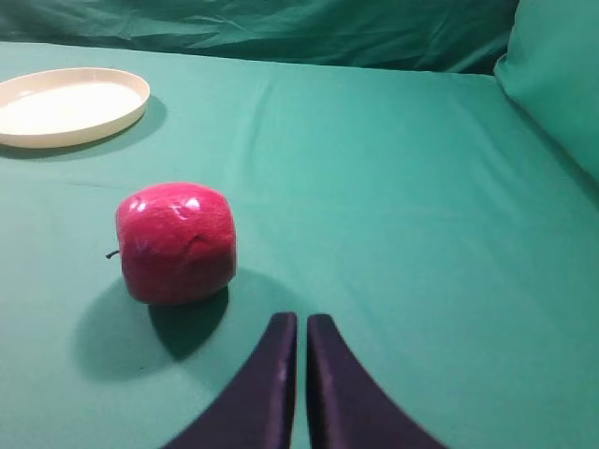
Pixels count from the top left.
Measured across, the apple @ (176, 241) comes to 6.7 cm.
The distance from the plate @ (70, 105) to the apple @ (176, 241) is 36.6 cm.
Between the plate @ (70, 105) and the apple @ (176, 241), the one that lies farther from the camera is the plate.
